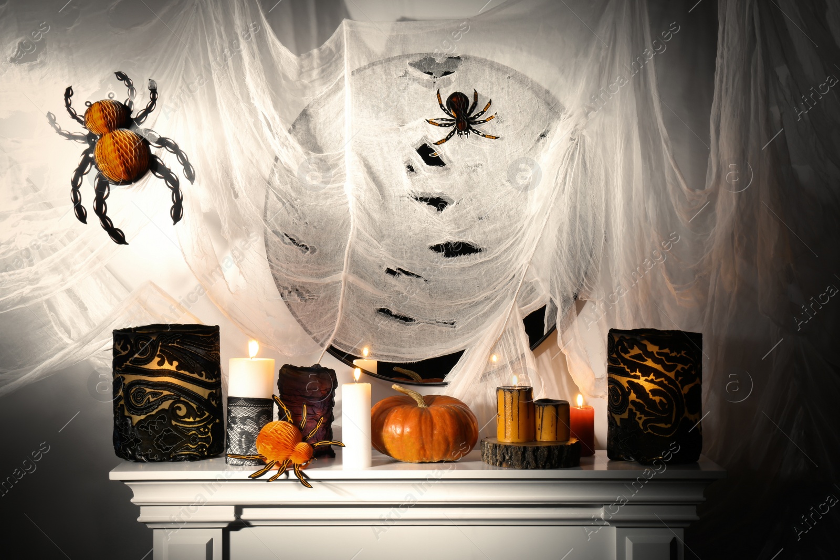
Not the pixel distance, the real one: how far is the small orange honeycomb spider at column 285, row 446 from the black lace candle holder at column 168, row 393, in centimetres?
roughly 19.2 cm
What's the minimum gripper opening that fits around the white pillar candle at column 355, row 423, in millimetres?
roughly 41 mm
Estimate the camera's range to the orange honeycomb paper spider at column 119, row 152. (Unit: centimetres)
roughly 128.8 cm
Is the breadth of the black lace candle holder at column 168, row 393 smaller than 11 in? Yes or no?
yes
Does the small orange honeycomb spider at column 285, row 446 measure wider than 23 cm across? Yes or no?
no
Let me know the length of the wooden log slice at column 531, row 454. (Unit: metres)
roughly 0.142 m
